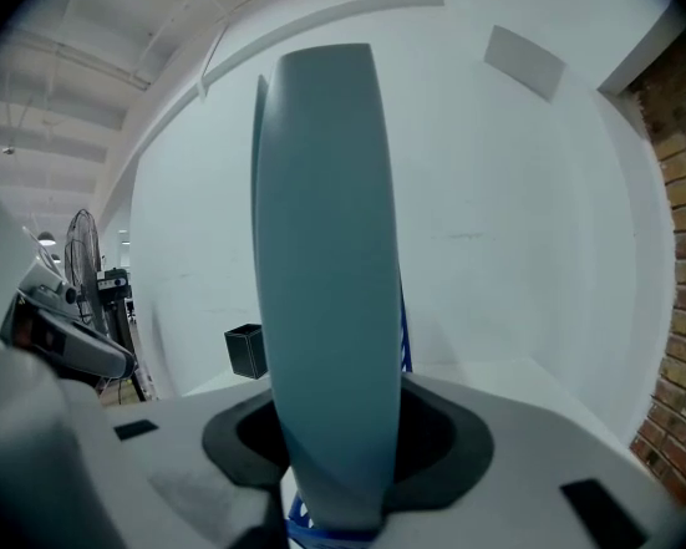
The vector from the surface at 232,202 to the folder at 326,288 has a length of 68.3 centimetres.
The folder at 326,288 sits 6.0 centimetres from the camera.
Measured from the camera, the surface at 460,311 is 37.5 centimetres away.
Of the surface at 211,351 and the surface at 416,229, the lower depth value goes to the surface at 416,229.
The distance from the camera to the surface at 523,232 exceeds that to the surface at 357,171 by 25.3 centimetres.
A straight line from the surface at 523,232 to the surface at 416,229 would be 25.4 centimetres long.
